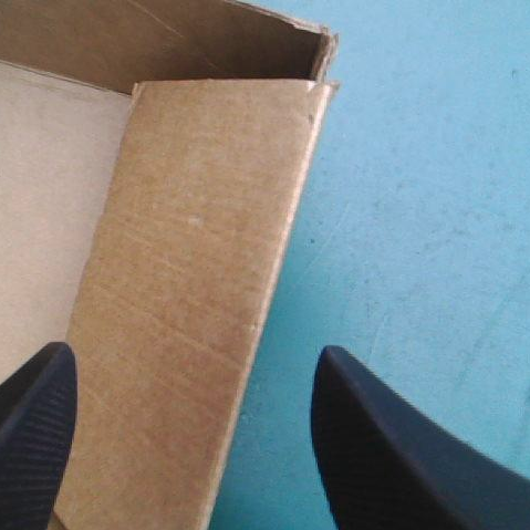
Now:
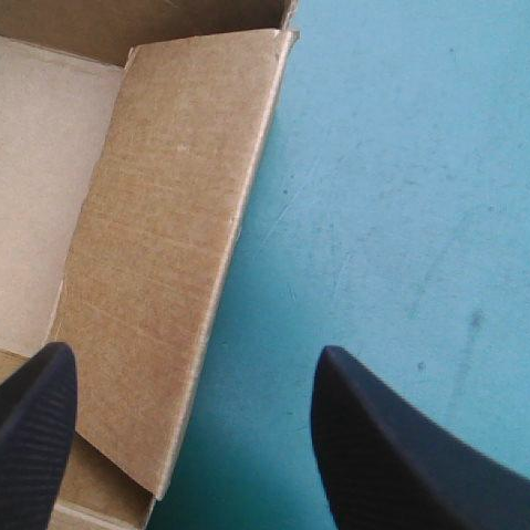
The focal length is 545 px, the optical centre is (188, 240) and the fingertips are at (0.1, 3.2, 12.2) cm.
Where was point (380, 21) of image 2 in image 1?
[427, 35]
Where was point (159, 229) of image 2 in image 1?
[169, 318]
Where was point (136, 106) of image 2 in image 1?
[141, 159]
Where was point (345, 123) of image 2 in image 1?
[384, 161]
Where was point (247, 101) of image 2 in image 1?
[273, 173]
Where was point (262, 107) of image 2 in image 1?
[292, 184]
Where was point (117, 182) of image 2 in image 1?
[122, 248]
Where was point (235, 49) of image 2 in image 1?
[257, 102]
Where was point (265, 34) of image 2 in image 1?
[295, 87]
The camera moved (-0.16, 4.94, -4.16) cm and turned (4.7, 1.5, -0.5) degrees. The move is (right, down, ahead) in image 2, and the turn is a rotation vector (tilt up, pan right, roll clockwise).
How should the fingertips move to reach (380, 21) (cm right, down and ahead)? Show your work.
Same point in image 1: (427, 35)
Lens distortion: small
Without the rotation = (427, 35) rotated by (-4.7, -1.5, 0.5) degrees = (406, 88)
Shift in y = 88 - 21 = 67 px
Pixels from centre = 88 - 240 = -152 px
Depth = (focal length · move down - pixels from centre · move ahead) / shift = (545 · 4.94 - (-152) · (-4.16)) / 67 = (2692.3 - 632.32) / 67 = 2059.98 / 67 = 30.7 cm
Right of the camera ≈ 10.7 cm
Down from the camera ≈ -12.2 cm
From the fingertips = (right, down, depth) - fingertips = (10.7, -12.2, 30.7) - (0.1, 3.2, 12.2) = (10.6, -15.4, 18.5) cm
Between the fingers? no
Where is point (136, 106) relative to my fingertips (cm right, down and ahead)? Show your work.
Same point in image 1: (141, 159)
Lens distortion: small
Without the rotation = (141, 159) rotated by (-4.7, -1.5, 0.5) degrees = (128, 204)
Shift in y = 204 - 106 = 98 px
Pixels from centre = 204 - 240 = -36 px
Depth = (focal length · move down - pixels from centre · move ahead) / shift = (545 · 4.94 - (-36) · (-4.16)) / 98 = (2692.3 - 149.76) / 98 = 2542.54 / 98 = 25.9 cm
Right of the camera = (x - centre x) · depth / focal length = (136 - 188) · 25.9 / 545 = -2.5 cm
Down from the camera = (y - centre y) · depth / focal length = (106 - 240) · 25.9 / 545 = -6.4 cm
From the fingertips = (right, down, depth) - fingertips = (-2.5, -6.4, 25.9) - (0.1, 3.2, 12.2) = (-2.6, -9.6, 13.7) cm
Between the fingers? no
